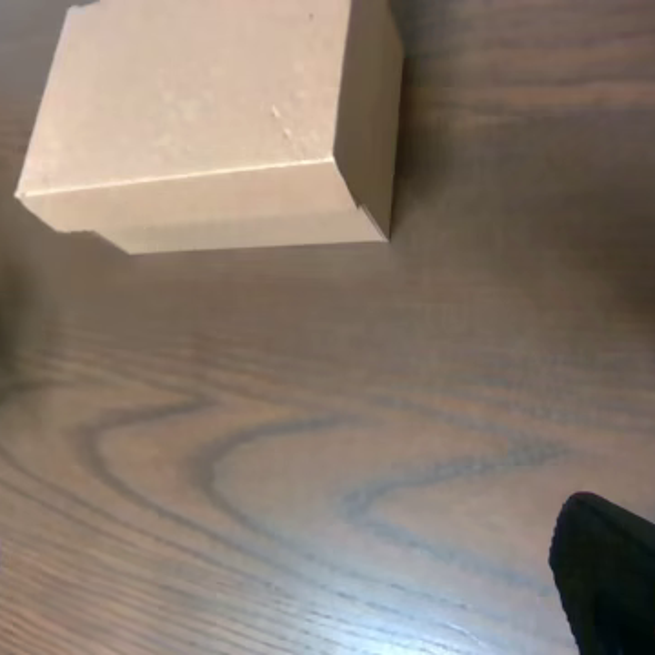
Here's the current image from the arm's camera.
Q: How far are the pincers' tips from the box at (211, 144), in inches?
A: 9 inches.
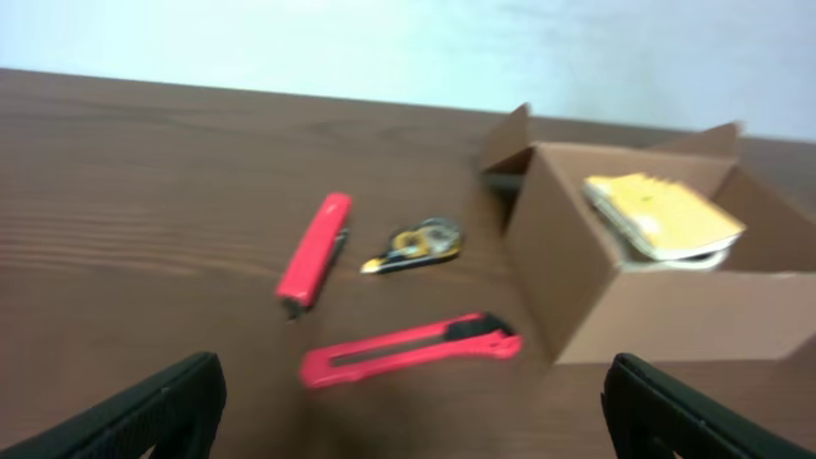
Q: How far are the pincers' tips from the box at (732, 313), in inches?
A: 10 inches.
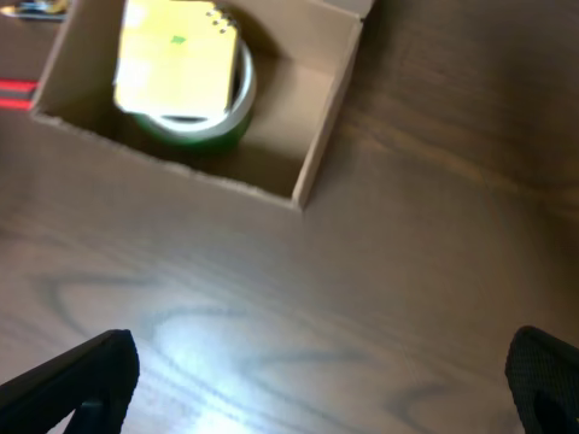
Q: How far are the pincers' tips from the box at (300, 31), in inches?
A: 11 inches.
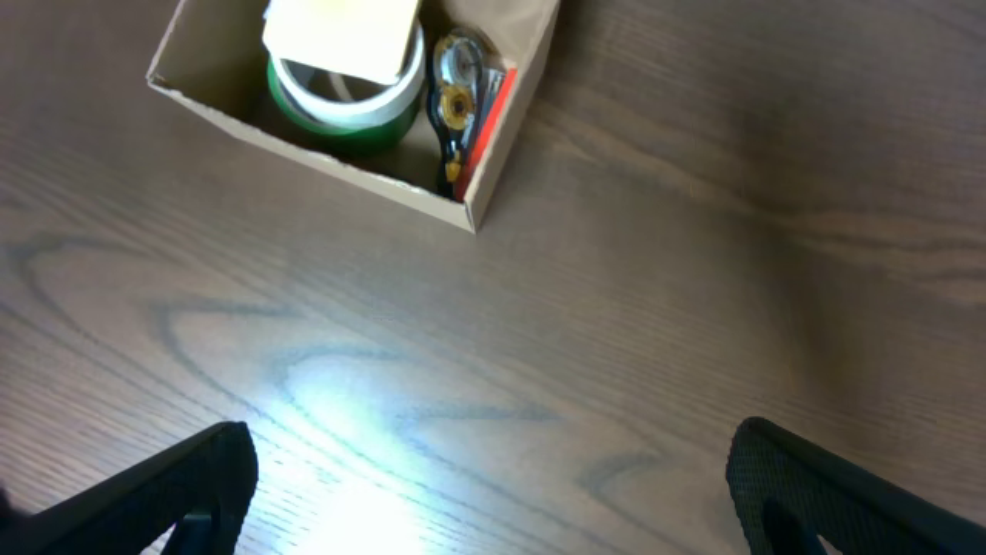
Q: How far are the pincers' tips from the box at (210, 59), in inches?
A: 12 inches.
